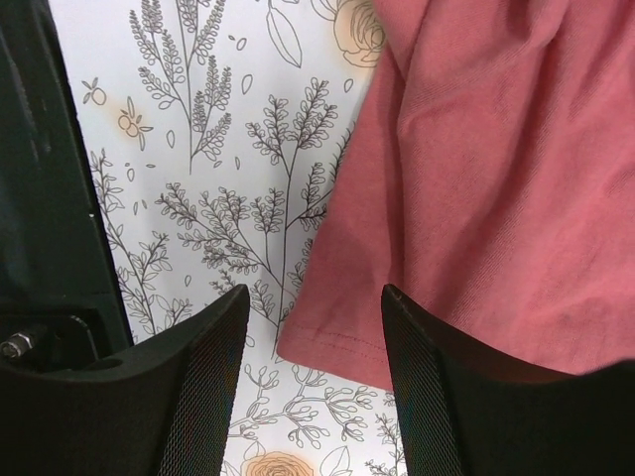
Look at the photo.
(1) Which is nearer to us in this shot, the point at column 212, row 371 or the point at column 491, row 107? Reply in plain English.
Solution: The point at column 212, row 371 is closest.
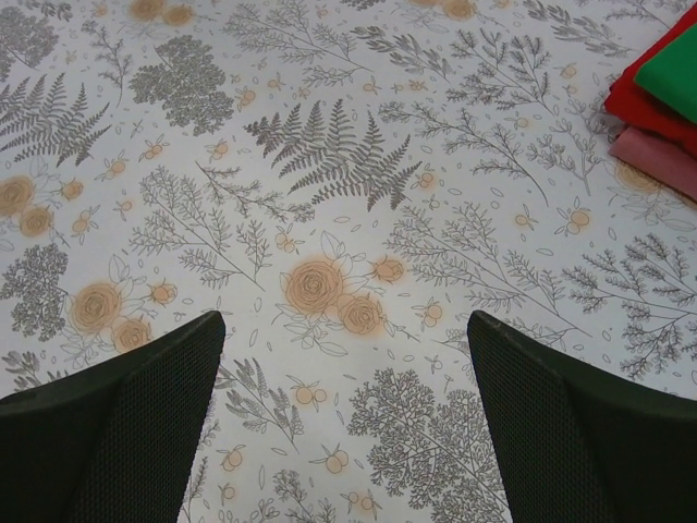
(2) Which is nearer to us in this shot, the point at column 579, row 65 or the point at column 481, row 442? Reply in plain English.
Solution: The point at column 481, row 442 is closest.
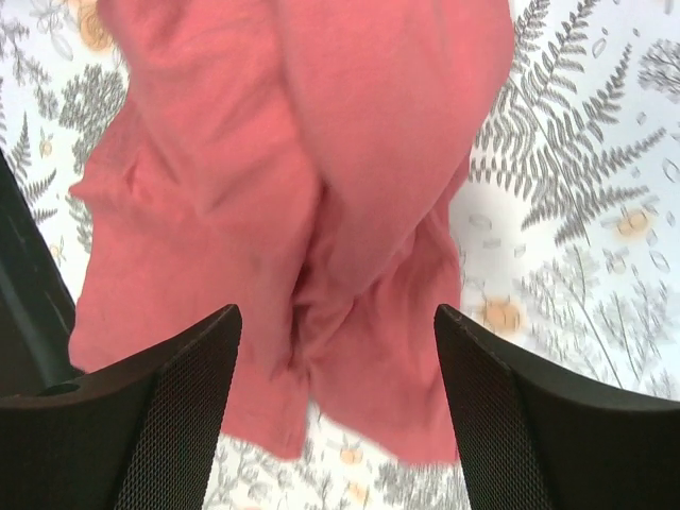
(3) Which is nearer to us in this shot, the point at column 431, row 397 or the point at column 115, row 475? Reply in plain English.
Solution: The point at column 115, row 475 is closest.
